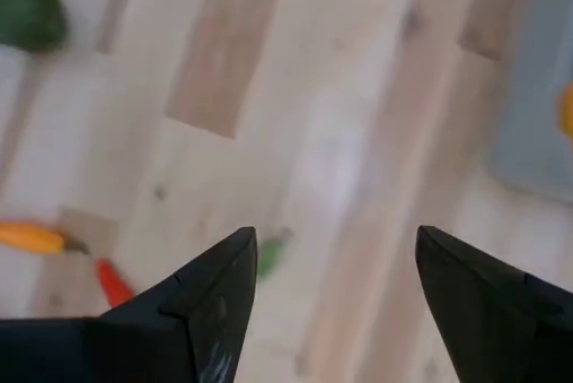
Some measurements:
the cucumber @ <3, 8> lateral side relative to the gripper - left
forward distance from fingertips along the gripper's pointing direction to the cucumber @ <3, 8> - 11.2 cm
